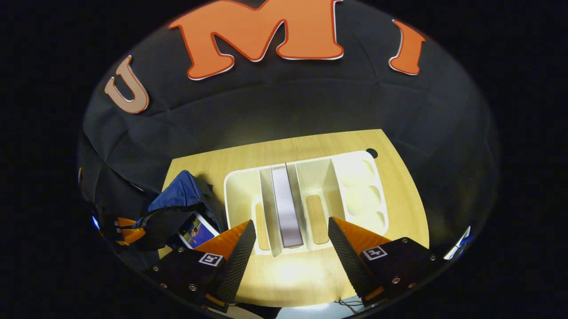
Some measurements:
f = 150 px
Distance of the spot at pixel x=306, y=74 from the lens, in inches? 11.9 in
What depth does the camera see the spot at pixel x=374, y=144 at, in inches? 21.4 in
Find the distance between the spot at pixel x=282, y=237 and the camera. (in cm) 18.6 cm
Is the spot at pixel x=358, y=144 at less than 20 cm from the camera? No
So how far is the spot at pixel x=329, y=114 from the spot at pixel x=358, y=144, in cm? 21.0 cm
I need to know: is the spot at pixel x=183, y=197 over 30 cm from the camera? Yes
